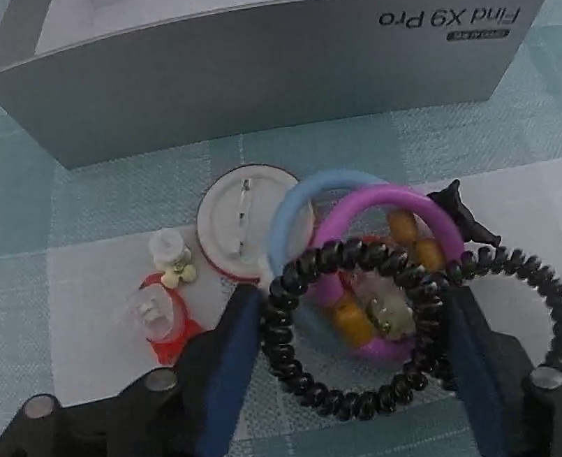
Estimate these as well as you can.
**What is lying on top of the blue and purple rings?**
A black coiled band is lying over them.

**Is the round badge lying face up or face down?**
It is face down, with its pin side showing.

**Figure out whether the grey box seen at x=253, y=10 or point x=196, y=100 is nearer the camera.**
the grey box seen at x=253, y=10

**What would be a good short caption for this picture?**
Gripper reaching over colourful trinkets

